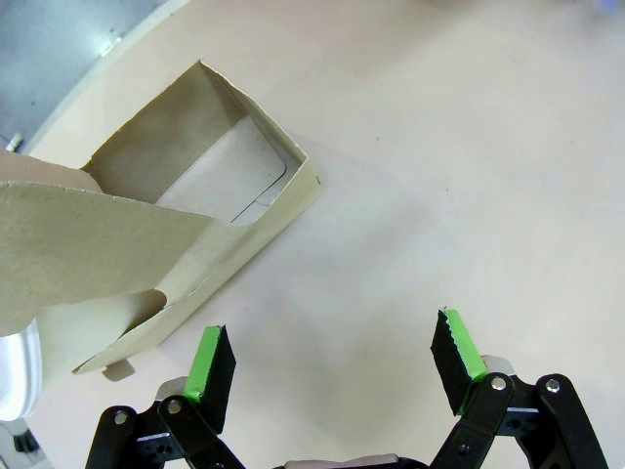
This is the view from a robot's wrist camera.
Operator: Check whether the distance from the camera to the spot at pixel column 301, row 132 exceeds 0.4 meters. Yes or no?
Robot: No.
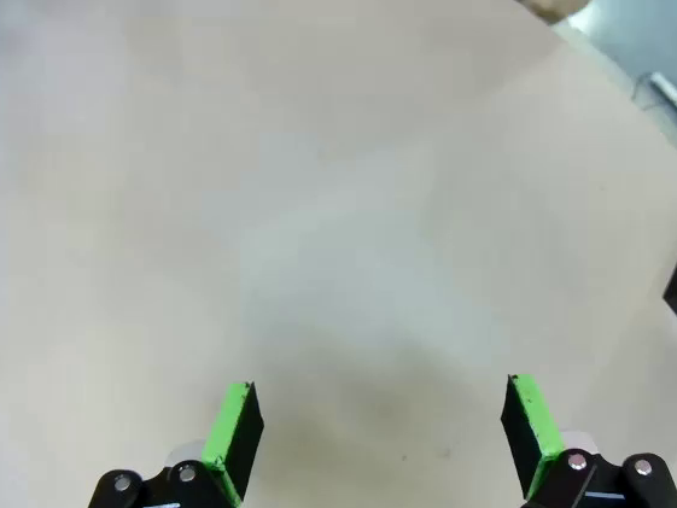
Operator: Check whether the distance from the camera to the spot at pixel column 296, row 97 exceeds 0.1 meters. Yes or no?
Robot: Yes.
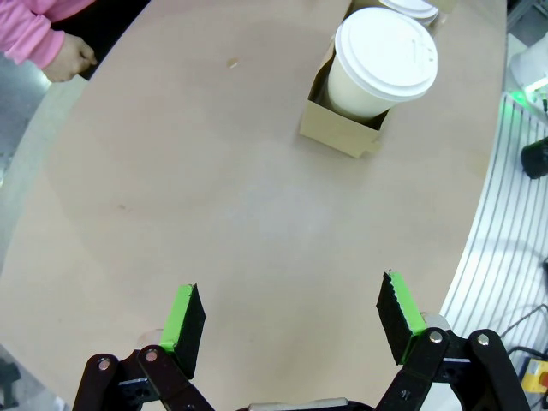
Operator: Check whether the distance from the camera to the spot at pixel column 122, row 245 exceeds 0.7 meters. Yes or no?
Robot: No.
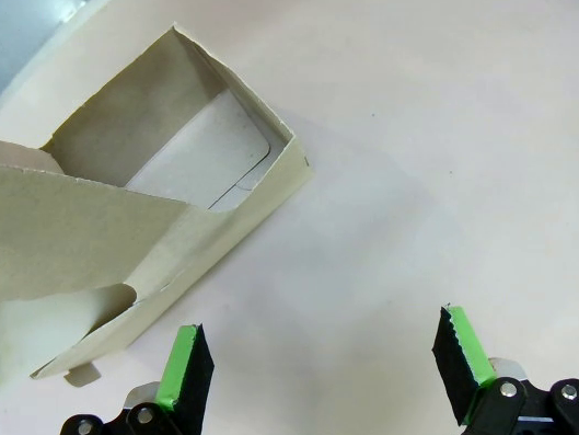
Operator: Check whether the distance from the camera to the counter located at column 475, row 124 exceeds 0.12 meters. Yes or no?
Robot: Yes.
